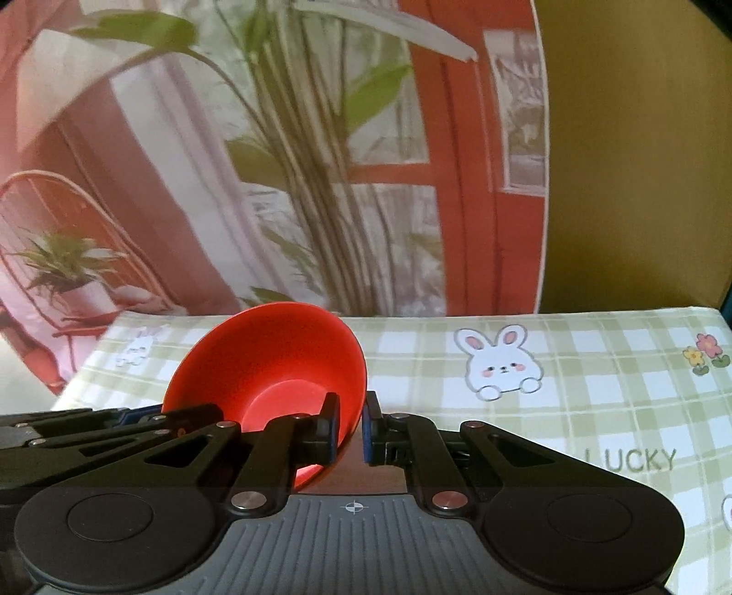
### Compute the depth of the spot at <459, 454> in camera coordinates. (in cm) Number only.
7.7

### What depth would a depth sensor at the camera report for the spot at <171, 203> in cm? Number only.
35.2

### Looking at this photo, what's the depth of the spot at <349, 286> in cm? Number only.
40.8

### Find the distance between the spot at <453, 446> and the camera. (in cm) Number only.
7.9

